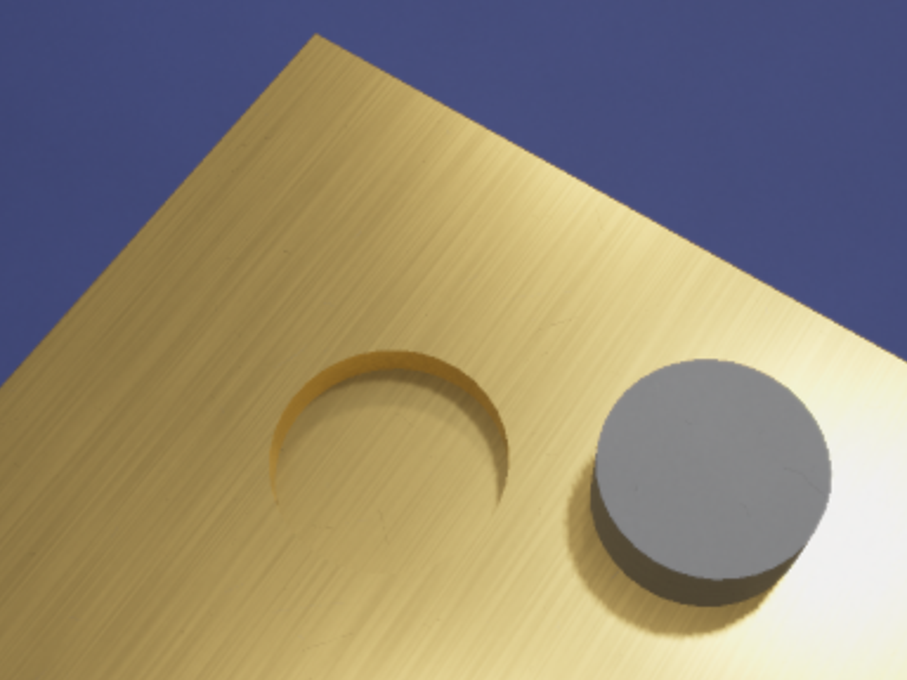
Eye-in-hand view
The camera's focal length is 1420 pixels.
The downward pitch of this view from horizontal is 64°.
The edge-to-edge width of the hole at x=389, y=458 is 1.3 inches.
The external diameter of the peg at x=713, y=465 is 1.2 inches.
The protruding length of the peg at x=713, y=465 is 0.5 inches.
